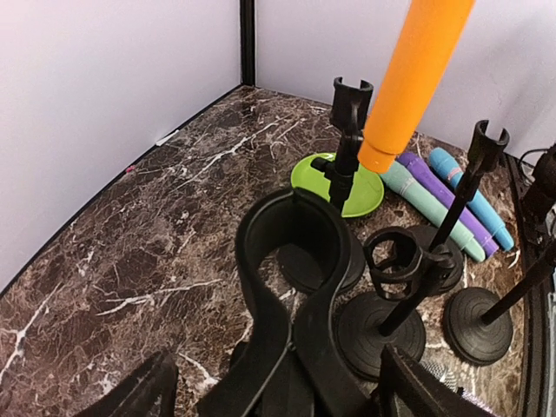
Prompt: The surface at (292, 267) is how far from the camera in centimeters? Answer in JSON.
Response: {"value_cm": 36.1}

Prompt: Could you estimate how far the surface at (406, 34) is from the camera in centimeters? Answer in JSON.
Response: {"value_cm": 13.1}

Prompt: Is it the surface at (301, 363) or the surface at (234, 337) that's closer to the camera? Answer in JSON.
Response: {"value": "surface at (301, 363)"}

Prompt: How far is the surface at (337, 42) from me, looking through this camera in centimeters? Answer in JSON.
Response: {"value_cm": 64.1}

